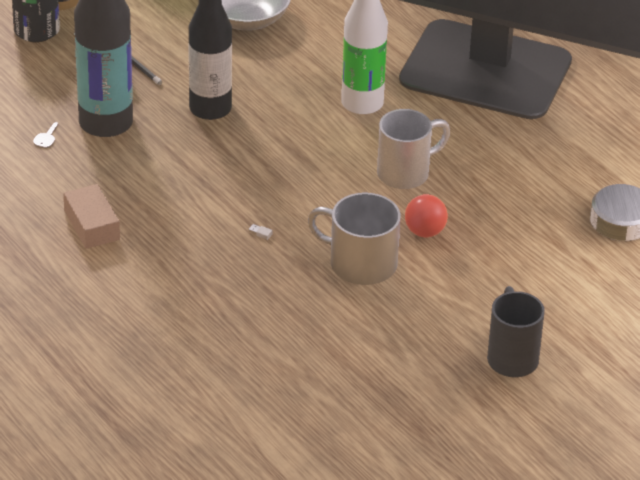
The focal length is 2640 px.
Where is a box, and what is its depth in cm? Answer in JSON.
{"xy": [91, 216], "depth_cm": 347.9}
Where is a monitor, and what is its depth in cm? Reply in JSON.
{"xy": [508, 59], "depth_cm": 378.4}
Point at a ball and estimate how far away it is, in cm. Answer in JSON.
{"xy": [426, 216], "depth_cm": 347.6}
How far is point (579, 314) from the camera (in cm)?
341.0
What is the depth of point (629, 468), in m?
3.207
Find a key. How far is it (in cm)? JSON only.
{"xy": [45, 138], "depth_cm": 364.4}
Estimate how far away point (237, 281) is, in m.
3.441
